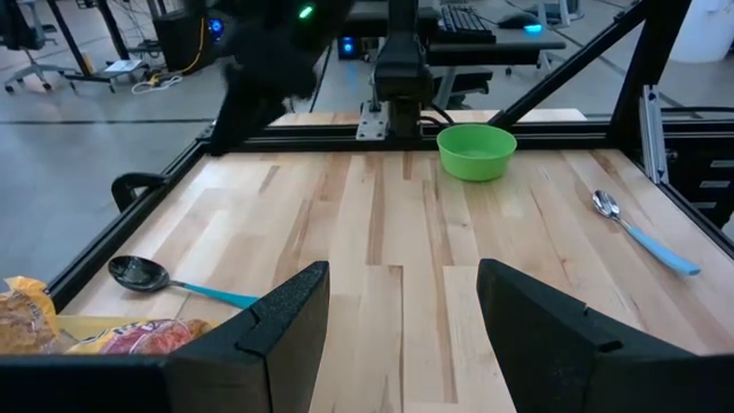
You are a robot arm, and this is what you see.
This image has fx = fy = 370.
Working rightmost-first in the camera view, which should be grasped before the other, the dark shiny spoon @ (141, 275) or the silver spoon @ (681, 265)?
The silver spoon
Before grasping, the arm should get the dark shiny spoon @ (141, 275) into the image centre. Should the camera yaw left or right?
Left
